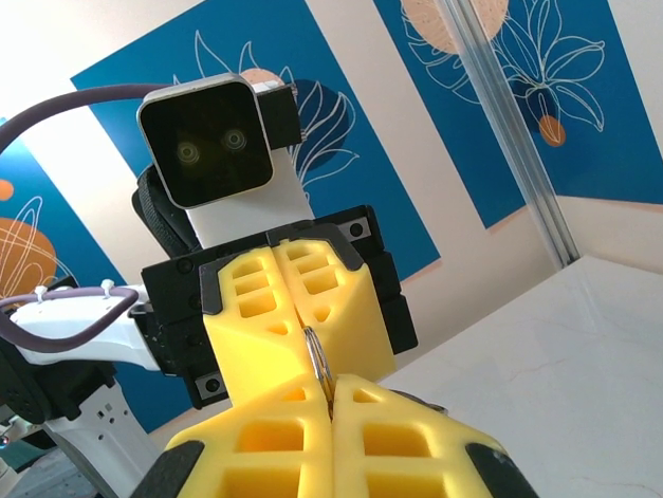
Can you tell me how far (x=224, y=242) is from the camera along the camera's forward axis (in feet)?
0.547

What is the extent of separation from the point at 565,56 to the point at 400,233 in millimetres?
387

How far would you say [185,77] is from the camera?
704 mm

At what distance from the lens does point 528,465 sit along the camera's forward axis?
0.489 metres

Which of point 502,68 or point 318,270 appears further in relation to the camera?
point 502,68

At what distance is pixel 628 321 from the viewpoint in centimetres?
60.5

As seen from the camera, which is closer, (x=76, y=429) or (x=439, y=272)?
(x=76, y=429)

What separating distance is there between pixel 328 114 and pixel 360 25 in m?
0.164

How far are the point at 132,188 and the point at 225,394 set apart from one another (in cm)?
64.2

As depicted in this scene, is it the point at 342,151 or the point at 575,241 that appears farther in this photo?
the point at 575,241

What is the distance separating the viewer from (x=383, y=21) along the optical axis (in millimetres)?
737

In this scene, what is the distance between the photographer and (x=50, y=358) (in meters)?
0.386

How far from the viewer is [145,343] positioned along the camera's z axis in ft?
0.966

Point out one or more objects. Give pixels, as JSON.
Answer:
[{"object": "keyring", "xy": [320, 358]}]

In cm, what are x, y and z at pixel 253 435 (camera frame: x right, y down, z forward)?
(-1.4, 3.2, 7.1)

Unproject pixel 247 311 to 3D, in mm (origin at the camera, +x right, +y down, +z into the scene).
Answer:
(-24, 18, 119)

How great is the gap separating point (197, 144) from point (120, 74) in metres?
0.666

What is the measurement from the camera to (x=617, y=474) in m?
0.431
